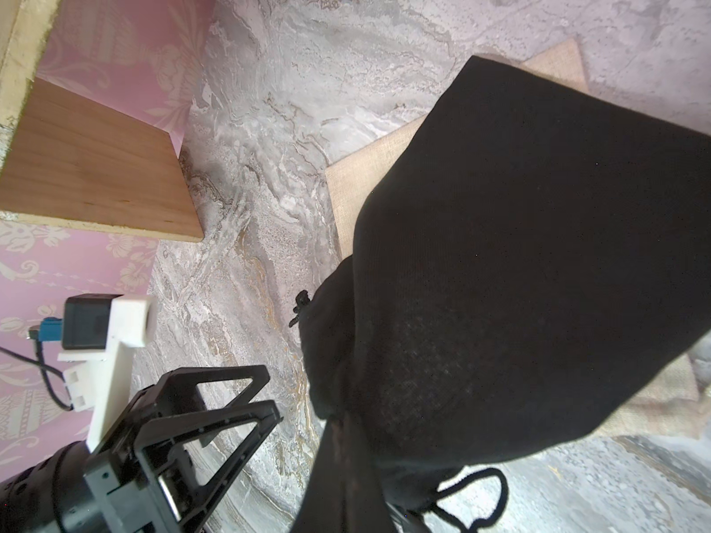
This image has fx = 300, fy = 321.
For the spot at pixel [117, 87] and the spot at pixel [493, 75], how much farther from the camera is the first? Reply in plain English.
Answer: Depth-wise, the spot at pixel [117, 87] exceeds the spot at pixel [493, 75] by 7.0 in.
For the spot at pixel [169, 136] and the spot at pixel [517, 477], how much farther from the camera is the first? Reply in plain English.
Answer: Depth-wise, the spot at pixel [169, 136] exceeds the spot at pixel [517, 477] by 9.9 in.
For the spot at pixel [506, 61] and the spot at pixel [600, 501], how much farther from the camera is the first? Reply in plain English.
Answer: Depth-wise, the spot at pixel [506, 61] exceeds the spot at pixel [600, 501] by 1.4 in.
